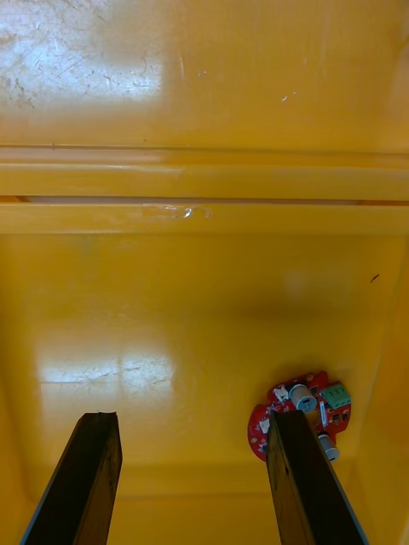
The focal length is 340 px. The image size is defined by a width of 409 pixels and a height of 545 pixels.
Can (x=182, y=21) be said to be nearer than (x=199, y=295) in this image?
Yes

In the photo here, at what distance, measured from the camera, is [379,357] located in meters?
0.265

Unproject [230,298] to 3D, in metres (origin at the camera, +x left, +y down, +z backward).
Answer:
(-0.024, 0.025, -0.241)

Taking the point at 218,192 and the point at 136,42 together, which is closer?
the point at 218,192

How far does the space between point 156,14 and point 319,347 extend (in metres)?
0.246

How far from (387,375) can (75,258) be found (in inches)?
9.89

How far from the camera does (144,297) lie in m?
0.239

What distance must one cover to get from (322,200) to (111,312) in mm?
161

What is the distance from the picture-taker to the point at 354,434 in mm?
292

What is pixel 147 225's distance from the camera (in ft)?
0.517

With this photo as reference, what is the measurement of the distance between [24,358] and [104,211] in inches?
6.45

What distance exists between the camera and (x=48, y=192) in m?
0.151

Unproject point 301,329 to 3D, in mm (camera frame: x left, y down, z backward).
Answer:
(-79, 49, -253)

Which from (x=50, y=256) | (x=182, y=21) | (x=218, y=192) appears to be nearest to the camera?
(x=218, y=192)

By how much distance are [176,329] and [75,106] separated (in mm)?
161

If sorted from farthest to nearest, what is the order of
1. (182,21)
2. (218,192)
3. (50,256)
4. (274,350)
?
(274,350) → (50,256) → (182,21) → (218,192)

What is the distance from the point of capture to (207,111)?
19.9cm

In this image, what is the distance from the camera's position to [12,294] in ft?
0.770

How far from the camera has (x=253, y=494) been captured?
1.023 feet

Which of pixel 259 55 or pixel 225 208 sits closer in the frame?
pixel 225 208

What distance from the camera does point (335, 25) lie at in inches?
7.34

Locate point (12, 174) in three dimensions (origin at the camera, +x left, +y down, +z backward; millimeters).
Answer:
(82, -40, -148)
